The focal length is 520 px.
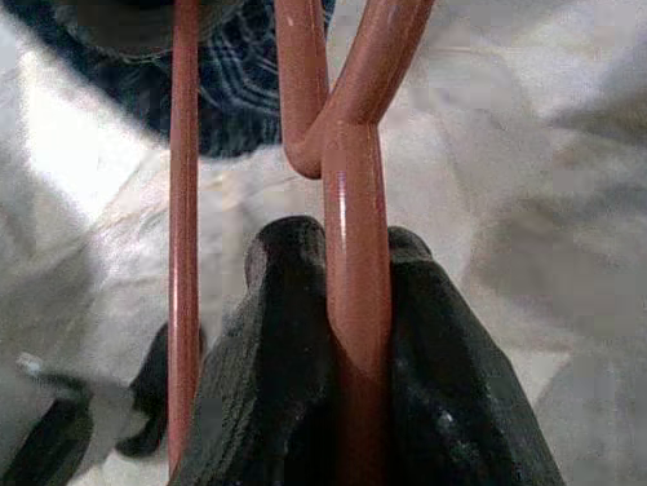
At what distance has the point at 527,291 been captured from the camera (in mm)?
676

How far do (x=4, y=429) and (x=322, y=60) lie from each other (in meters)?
0.347

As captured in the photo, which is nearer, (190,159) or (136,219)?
(190,159)

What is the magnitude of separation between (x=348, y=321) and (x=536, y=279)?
0.671 meters

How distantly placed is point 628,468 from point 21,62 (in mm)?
1057

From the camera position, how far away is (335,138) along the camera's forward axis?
6.8 cm

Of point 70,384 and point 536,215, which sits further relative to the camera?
point 536,215

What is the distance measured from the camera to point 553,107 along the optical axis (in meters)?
0.719

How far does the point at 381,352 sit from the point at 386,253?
12 millimetres

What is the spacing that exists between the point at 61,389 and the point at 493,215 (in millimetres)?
545

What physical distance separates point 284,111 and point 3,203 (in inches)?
35.13

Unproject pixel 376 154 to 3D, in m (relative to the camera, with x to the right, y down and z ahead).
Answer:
(0.007, -0.012, 0.069)

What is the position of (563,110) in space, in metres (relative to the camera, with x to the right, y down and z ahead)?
(0.328, -0.181, 0.717)

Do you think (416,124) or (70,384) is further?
(416,124)

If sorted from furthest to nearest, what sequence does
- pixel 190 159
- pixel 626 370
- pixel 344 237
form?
pixel 626 370 → pixel 190 159 → pixel 344 237

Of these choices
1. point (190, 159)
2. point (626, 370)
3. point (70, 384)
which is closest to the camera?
point (190, 159)

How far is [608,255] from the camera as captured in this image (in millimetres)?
671

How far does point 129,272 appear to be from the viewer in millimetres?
757

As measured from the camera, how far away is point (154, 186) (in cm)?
77.5

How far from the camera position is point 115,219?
2.546 feet

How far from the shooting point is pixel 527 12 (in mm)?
764

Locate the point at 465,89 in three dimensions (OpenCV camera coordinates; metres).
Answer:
(0.200, -0.216, 0.737)

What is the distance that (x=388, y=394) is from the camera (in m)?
0.063
